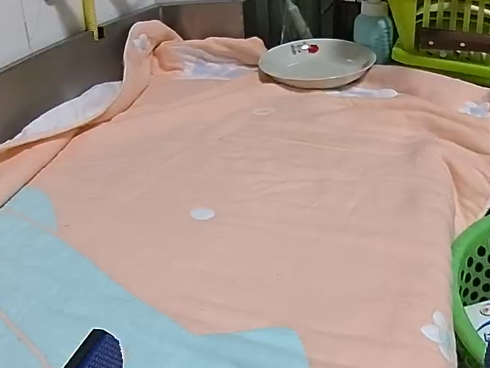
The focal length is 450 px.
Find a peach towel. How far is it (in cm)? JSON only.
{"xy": [189, 231], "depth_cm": 37.5}
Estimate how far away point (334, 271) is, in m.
0.332
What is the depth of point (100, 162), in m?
0.481
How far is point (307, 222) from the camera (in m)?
0.383
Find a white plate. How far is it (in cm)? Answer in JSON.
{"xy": [317, 62], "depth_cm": 72.7}
